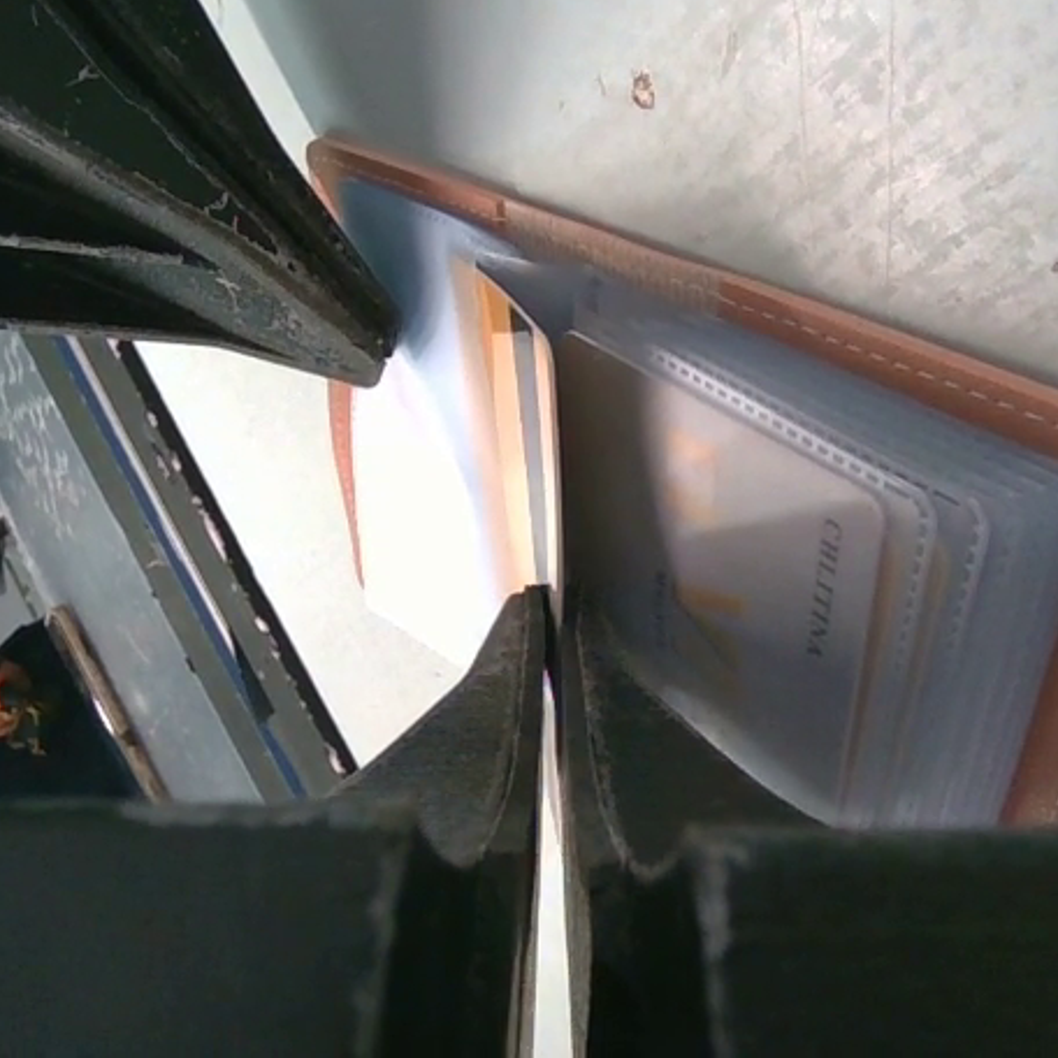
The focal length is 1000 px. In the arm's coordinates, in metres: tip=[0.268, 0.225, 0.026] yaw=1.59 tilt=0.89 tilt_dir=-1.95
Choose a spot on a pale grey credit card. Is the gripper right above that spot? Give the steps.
Pale grey credit card: at (725, 534)
Where the gripper would land: (642, 565)
Gap right in the picture ≈ 0.029 m
Gap up in the picture ≈ 0.028 m
Picture right, in the arm's axes = (cos(yaw), sin(yaw)) = (cos(1.59), sin(1.59)) = (-0.019, 1.000)
Picture up, in the arm's axes = (-sin(yaw), cos(yaw)) = (-1.000, -0.019)
Move = gap right * picture right + gap up * picture up = 0.029 * (-0.019, 1.000) + 0.028 * (-1.000, -0.019) = (-0.029, 0.028) m
Goal = tip + move = (0.268, 0.225) + (-0.029, 0.028) = (0.239, 0.253) m
Distance to move = sqrt((-0.029)^2 + 0.028^2) = 0.040 m
Lined up (within 0.02 m)? 0.040 >= 0.02, so no
